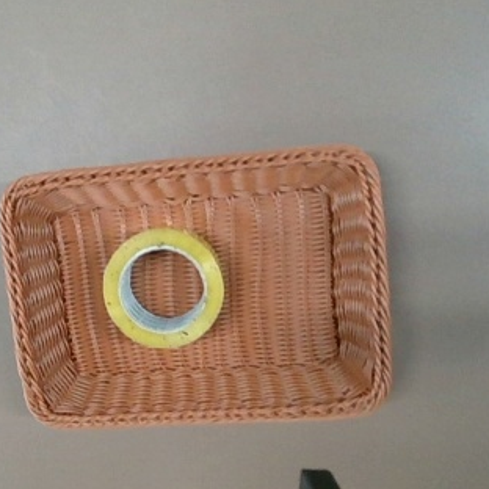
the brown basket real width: 24.3 centimeters
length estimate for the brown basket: 34.5 centimeters
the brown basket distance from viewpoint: 59.4 centimeters
